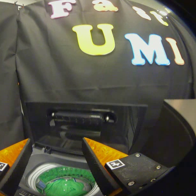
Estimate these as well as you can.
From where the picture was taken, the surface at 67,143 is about 12.2 inches away.
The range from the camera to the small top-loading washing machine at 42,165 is 10.5 inches.
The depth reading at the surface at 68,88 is 29.5 inches.
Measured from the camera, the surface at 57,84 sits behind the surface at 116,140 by 16.7 inches.
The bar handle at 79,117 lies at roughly 10.6 inches from the camera.
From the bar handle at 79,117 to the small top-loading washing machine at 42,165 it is 10.0 inches.
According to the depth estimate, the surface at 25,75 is 23.6 inches from the camera.
